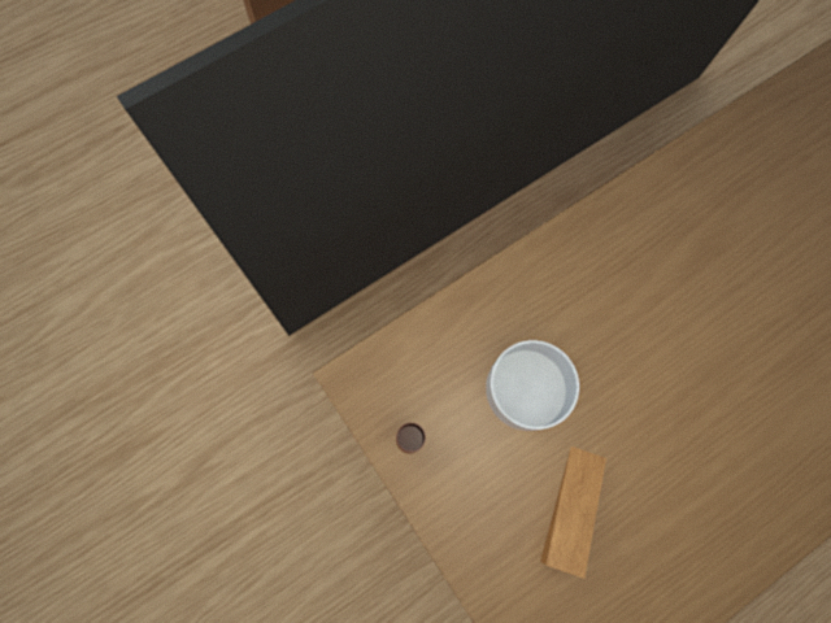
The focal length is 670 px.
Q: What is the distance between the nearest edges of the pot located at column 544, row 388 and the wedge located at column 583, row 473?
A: 5.3 centimeters
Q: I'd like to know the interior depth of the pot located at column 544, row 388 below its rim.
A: 6.9 centimeters
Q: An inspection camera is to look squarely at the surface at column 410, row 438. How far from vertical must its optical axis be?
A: 0°
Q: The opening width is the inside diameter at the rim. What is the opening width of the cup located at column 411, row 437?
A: 4.7 centimeters
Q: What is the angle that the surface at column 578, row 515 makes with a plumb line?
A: 77°
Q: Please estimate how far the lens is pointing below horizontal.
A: 76°
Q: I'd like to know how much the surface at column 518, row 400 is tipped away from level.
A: 0°
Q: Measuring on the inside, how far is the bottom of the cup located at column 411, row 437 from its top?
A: 7.1 centimeters
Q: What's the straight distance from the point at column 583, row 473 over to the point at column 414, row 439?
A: 30.6 centimeters
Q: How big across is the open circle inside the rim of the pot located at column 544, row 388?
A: 14.7 centimeters
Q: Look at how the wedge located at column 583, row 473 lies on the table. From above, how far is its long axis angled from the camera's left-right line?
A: 72°
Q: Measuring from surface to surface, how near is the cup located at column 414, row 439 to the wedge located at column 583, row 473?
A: 25.5 centimeters
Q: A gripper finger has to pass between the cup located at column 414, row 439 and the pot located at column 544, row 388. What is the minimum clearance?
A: 13.2 centimeters
